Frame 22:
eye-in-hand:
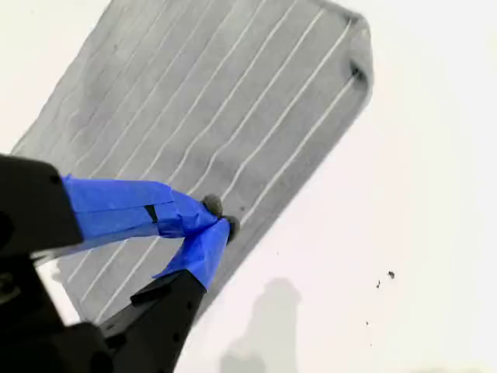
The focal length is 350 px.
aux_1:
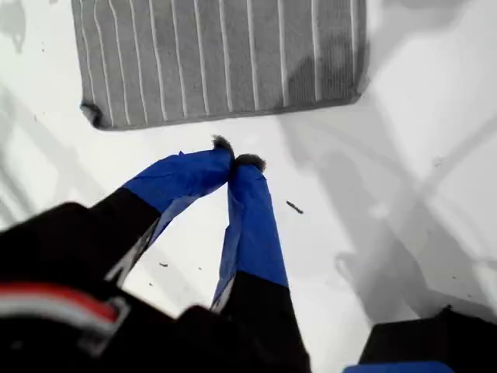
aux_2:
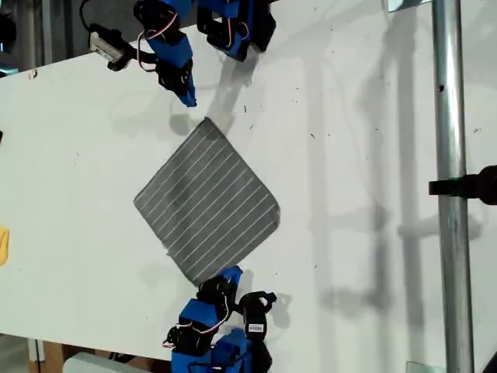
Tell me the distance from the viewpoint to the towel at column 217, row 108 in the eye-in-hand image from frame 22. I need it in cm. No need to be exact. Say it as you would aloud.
Twenty-five centimetres
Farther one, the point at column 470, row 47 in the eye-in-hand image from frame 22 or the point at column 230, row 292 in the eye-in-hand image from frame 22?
The point at column 230, row 292 in the eye-in-hand image from frame 22
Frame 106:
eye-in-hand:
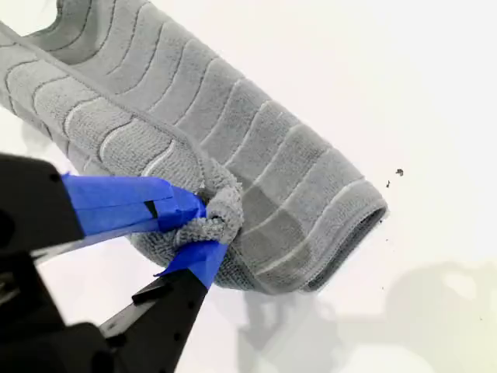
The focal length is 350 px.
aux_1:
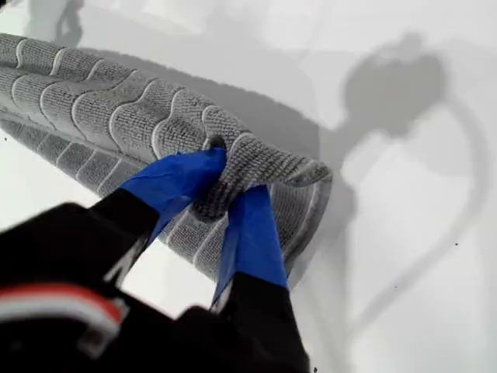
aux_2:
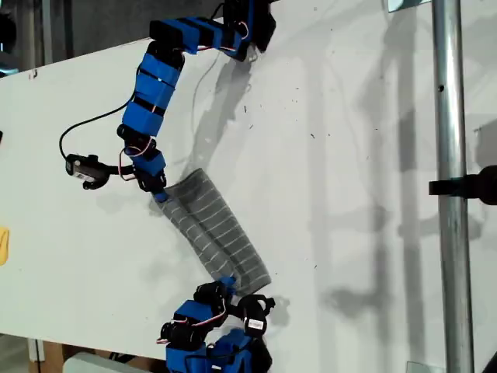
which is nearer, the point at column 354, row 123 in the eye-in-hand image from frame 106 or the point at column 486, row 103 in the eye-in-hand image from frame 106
The point at column 486, row 103 in the eye-in-hand image from frame 106
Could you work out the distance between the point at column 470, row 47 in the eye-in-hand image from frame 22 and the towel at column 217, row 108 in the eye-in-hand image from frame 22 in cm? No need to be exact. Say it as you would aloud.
Sixteen centimetres
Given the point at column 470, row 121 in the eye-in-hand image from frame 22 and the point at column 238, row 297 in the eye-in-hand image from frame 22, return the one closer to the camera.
The point at column 470, row 121 in the eye-in-hand image from frame 22
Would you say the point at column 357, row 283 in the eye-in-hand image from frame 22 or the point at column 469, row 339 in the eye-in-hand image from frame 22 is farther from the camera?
The point at column 357, row 283 in the eye-in-hand image from frame 22
